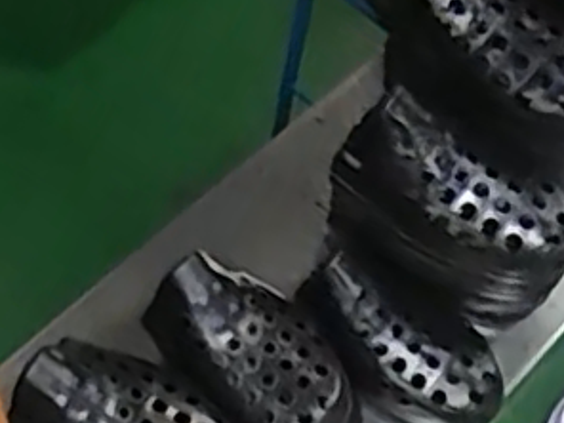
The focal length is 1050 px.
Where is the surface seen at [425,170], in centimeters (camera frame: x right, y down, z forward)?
(8.1, -2.3, 59.3)

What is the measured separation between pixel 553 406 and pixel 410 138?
19.8 centimetres

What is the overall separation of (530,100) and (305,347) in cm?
18.9

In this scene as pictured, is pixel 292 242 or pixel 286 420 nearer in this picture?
pixel 286 420

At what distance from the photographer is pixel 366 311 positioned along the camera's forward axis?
2.026 ft

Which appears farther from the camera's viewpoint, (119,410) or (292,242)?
(292,242)

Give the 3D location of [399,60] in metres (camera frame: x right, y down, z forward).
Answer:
(0.073, -0.094, 0.653)

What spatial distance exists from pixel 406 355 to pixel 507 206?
103 millimetres

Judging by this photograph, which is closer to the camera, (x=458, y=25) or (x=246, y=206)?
(x=458, y=25)

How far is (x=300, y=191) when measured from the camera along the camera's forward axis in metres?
0.731

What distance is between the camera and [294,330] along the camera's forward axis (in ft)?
1.927

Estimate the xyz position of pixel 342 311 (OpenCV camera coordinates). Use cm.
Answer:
(3.5, 5.8, 62.3)

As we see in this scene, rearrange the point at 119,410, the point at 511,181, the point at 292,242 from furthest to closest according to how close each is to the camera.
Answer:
the point at 292,242 > the point at 511,181 > the point at 119,410

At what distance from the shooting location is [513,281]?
62.7cm

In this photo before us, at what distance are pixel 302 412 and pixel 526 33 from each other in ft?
0.814

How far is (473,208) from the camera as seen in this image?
0.597m

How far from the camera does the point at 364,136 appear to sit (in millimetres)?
600

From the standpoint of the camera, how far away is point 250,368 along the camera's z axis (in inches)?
22.17

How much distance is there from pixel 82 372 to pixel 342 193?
20.0cm

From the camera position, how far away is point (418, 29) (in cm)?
62.2

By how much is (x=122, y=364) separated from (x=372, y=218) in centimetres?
17.8

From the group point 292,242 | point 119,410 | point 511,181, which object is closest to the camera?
point 119,410

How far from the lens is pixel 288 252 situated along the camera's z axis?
702mm
